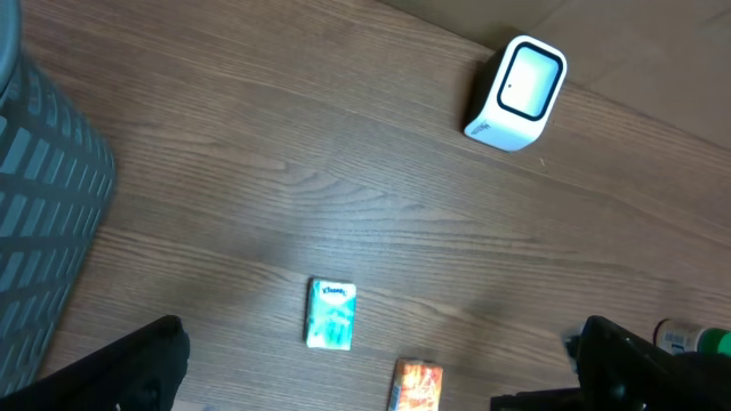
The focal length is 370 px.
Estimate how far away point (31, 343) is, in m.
0.307
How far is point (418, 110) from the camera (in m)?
0.503
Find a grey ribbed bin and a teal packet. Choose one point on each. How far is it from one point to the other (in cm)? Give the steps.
Grey ribbed bin: at (57, 166), depth ≈ 24.9 cm
Teal packet: at (331, 309), depth ≈ 41.9 cm
Offset in the image plane ≈ 22.3 cm
Depth offset = 41.9 - 24.9 = 17.0 cm
Total distance = sqrt(offset in the image plane^2 + depth offset^2) = sqrt(22.3^2 + 17.0^2) = 28.0 cm
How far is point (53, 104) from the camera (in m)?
0.235
